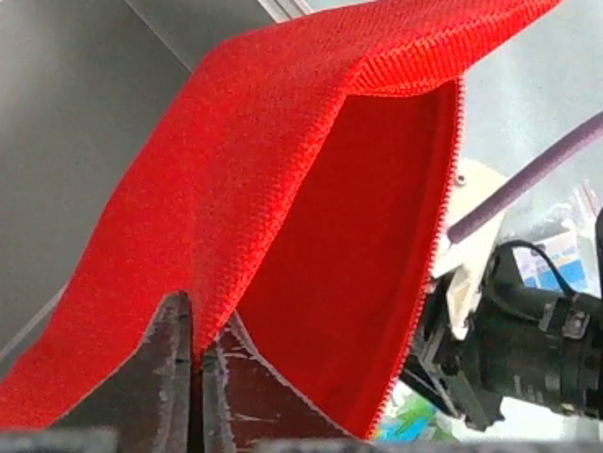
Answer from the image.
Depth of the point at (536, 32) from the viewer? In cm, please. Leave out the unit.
61.9
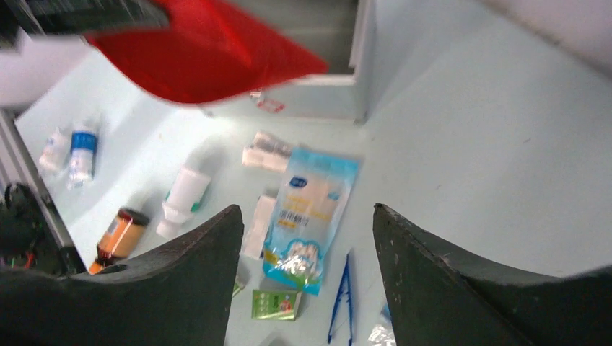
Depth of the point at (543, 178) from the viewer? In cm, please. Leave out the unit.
36.4
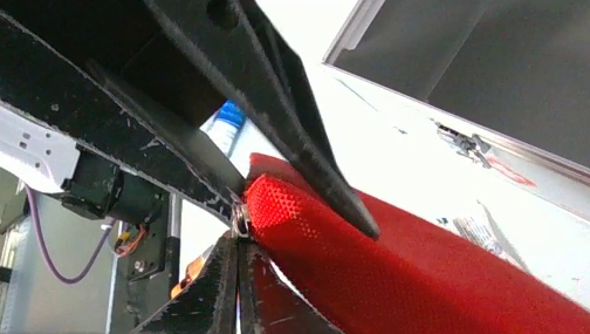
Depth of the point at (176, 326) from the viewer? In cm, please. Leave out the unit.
7.8
